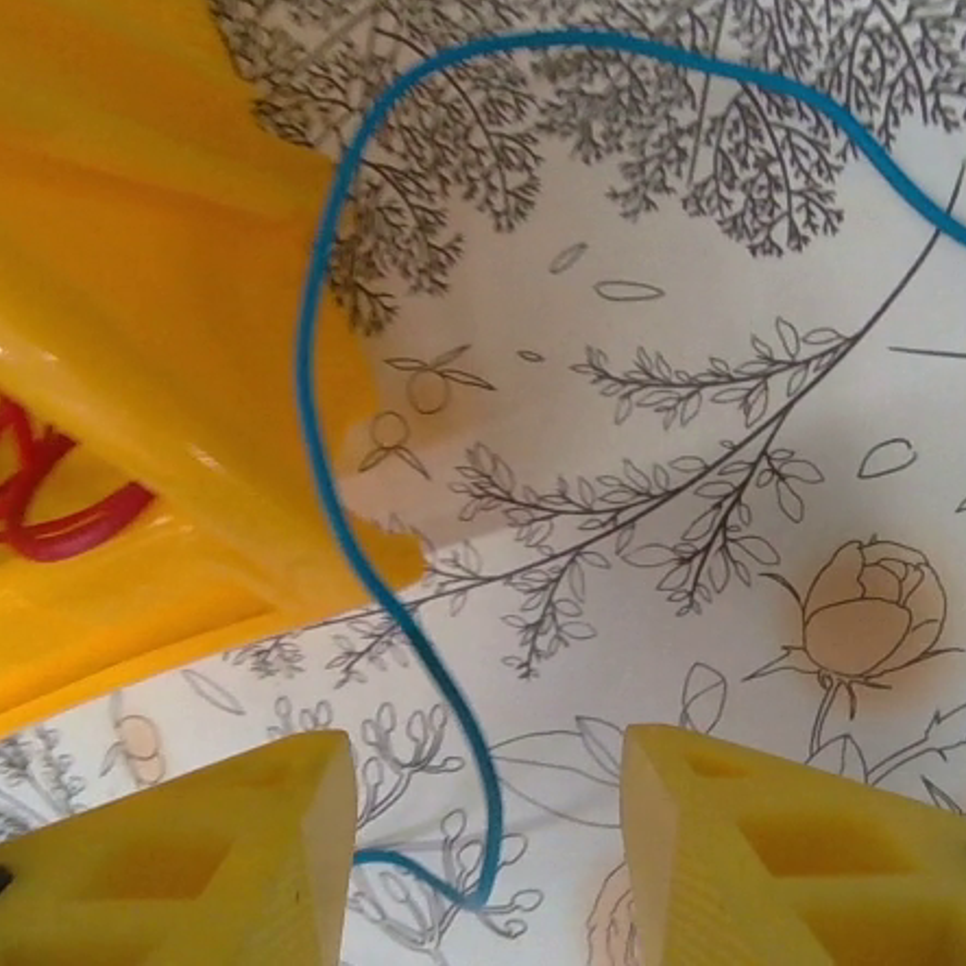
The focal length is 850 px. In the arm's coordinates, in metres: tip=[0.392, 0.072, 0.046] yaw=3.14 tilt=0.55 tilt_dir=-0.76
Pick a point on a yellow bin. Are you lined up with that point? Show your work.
Yellow bin: at (27, 160)
Where the gripper would land: (579, 671)
Gap right in the picture ≈ -0.026 m
Gap up in the picture ≈ 0.061 m
Picture right, in the arm's axes = (cos(yaw), sin(yaw)) = (cos(3.14), sin(3.14)) = (-1.000, 0.002)
Picture up, in the arm's axes = (-sin(yaw), cos(yaw)) = (-0.002, -1.000)
Move = gap right * picture right + gap up * picture up = -0.026 * (-1.000, 0.002) + 0.061 * (-0.002, -1.000) = (0.026, -0.061) m
Target = tip + move = (0.392, 0.072) + (0.026, -0.061) = (0.418, 0.011) m
Length of the move = sqrt(0.026^2 + (-0.061)^2) = 0.066 m
Lined up (within 0.02 m)? 0.066 >= 0.02, so no
